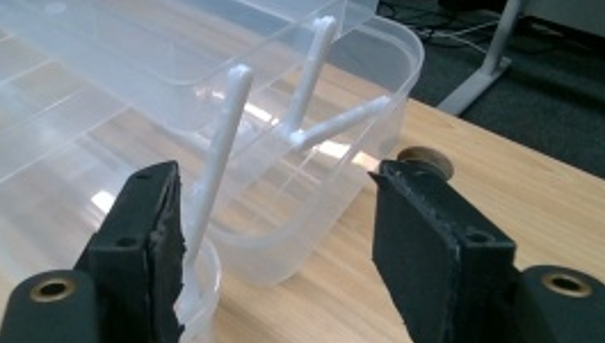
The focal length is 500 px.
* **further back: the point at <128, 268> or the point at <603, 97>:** the point at <603, 97>
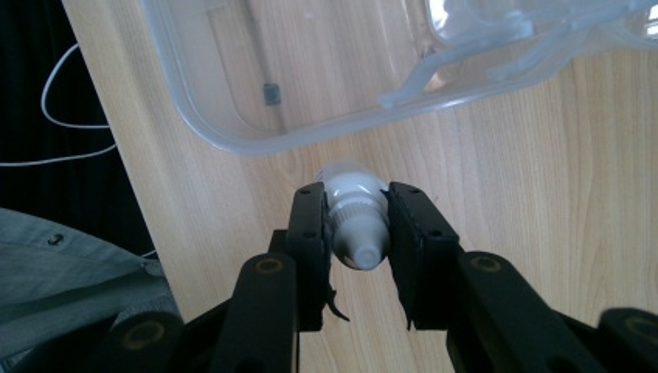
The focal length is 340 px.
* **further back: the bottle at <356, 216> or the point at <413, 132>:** the point at <413, 132>
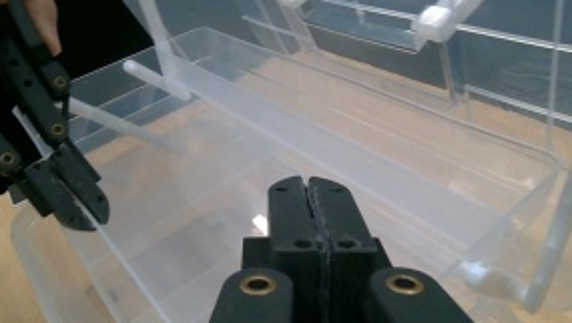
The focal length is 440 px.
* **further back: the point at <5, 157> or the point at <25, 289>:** the point at <25, 289>
